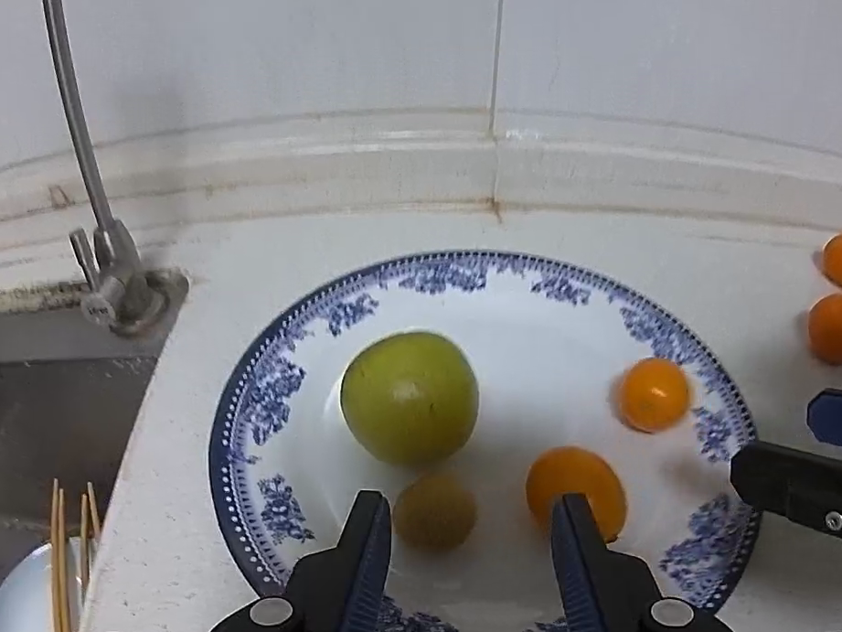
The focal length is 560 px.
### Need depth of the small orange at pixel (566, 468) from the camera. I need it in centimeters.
18.0 cm.

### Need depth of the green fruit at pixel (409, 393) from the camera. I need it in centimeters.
18.5 cm.

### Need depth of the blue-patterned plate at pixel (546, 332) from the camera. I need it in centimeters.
26.6 cm.

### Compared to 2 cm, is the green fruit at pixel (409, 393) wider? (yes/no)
Yes.

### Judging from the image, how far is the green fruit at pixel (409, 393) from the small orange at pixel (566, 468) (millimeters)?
57 mm.

